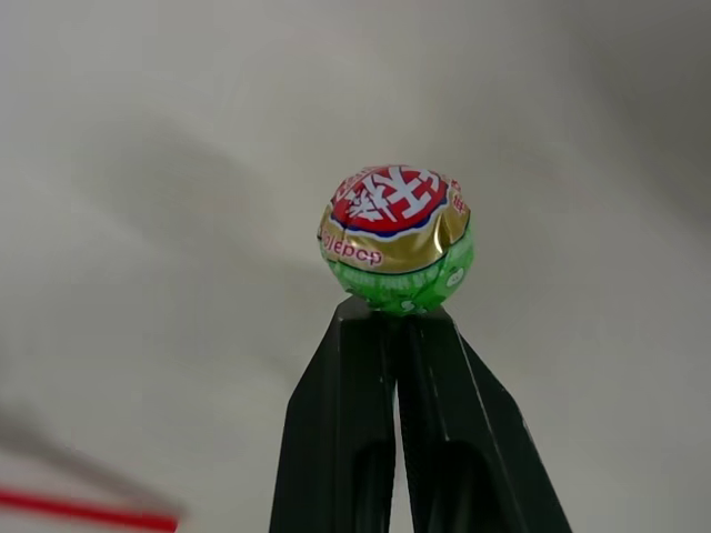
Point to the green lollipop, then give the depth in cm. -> [396, 238], 7.1 cm
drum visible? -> No.
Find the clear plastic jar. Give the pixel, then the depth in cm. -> Not in view.
